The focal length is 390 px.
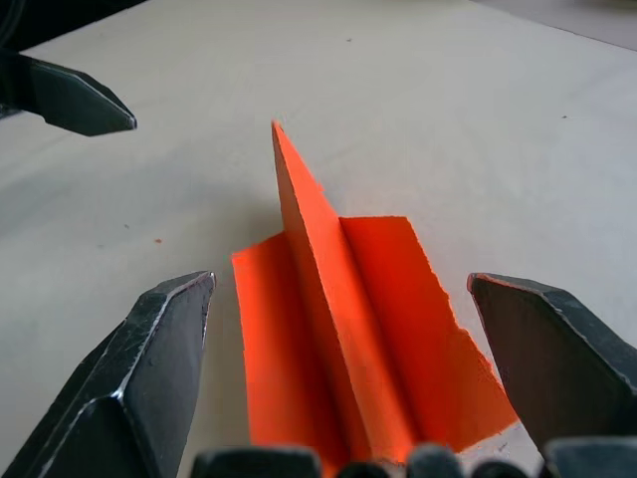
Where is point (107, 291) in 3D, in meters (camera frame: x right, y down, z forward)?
(-0.107, 0.028, 0.197)

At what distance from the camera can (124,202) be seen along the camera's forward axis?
0.786ft

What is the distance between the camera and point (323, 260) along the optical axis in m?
0.129

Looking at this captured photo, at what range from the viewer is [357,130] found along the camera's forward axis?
234mm

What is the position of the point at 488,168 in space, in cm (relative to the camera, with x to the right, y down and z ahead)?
(8.4, -3.3, 19.2)

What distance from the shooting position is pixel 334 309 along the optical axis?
0.386 ft

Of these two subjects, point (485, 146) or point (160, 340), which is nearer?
point (160, 340)

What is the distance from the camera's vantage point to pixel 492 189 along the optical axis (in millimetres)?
181

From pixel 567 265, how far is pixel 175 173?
8.57 inches

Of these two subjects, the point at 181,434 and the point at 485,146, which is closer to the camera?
the point at 181,434

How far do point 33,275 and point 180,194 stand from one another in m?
0.092

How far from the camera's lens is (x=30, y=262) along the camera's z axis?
22.3 cm

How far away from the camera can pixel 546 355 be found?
0.072 meters

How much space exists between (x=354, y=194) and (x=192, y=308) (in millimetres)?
130

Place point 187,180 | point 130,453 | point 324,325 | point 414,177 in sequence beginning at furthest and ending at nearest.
point 187,180 → point 414,177 → point 324,325 → point 130,453

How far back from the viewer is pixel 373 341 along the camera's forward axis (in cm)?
12.5

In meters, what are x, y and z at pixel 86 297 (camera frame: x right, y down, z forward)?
(-0.119, 0.031, 0.197)

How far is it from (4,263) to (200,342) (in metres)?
0.211

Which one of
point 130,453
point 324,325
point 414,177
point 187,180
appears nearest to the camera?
point 130,453

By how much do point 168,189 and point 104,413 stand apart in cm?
19.9

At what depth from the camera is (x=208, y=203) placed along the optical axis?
222mm

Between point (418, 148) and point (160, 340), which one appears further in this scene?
point (418, 148)

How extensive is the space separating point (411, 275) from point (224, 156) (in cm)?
15.7
